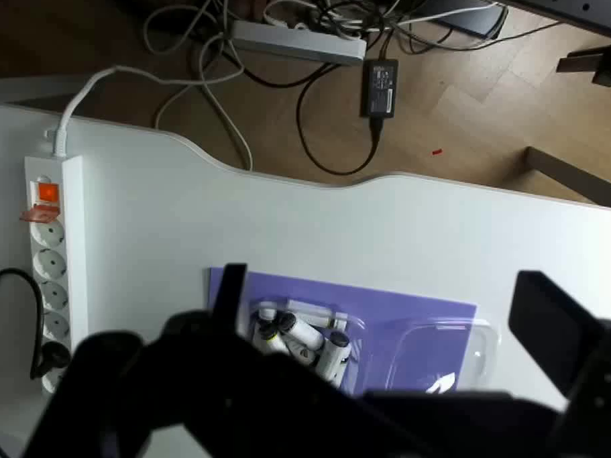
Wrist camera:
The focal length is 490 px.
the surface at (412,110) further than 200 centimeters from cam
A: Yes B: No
B
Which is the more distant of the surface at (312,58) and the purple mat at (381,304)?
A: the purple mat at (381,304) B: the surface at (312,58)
B
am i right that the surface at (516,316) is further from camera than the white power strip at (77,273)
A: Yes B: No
B
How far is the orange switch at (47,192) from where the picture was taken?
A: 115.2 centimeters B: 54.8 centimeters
B
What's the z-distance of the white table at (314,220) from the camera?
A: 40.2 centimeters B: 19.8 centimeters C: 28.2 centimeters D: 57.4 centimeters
D
